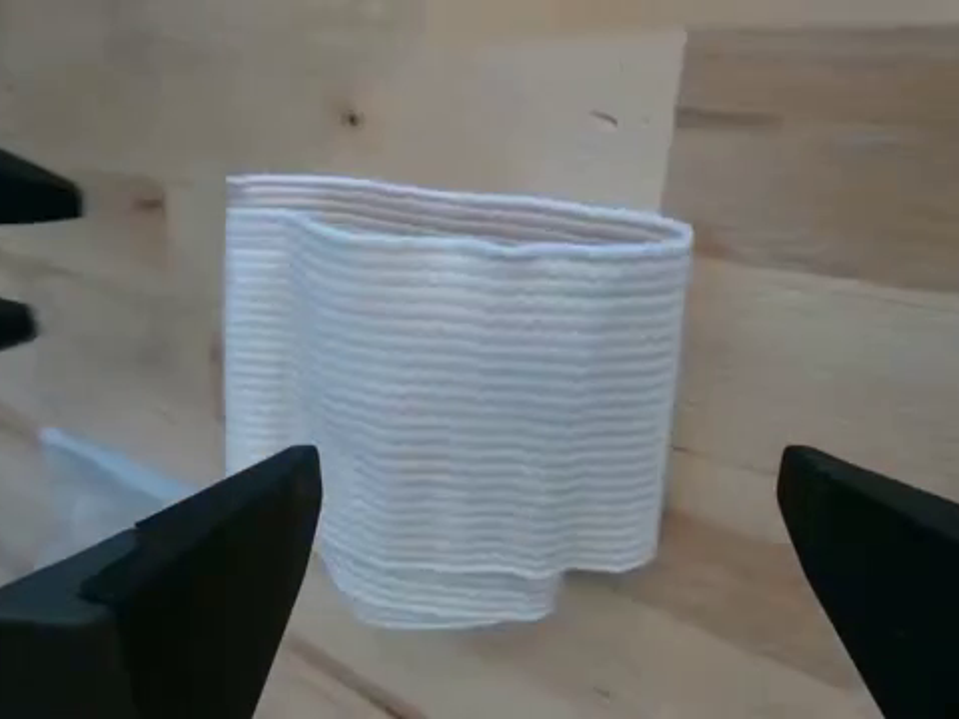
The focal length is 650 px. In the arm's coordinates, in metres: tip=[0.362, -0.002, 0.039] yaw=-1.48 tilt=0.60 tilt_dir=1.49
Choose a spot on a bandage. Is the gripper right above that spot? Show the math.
Bandage: at (454, 390)
Going straight down, the gripper lands at: (616, 428)
Error right in the image ~ -0.028 m
Error up in the image ~ 0.008 m
Image right, in the arm's axes = (cos(yaw), sin(yaw)) = (cos(-1.48), sin(-1.48)) = (0.091, -0.996)
Image up, in the arm's axes = (-sin(yaw), cos(yaw)) = (0.996, 0.091)
Move = error right * image right + error up * image up = -0.028 * (0.091, -0.996) + 0.008 * (0.996, 0.091) = (0.005, 0.029) m
New position = tip + move = (0.362, -0.002) + (0.005, 0.029) = (0.367, 0.027) m
Distance to move = sqrt(0.005**2 + 0.029**2) = 0.029 m
Lined up (within 0.02 m)? 0.029 >= 0.02, so no
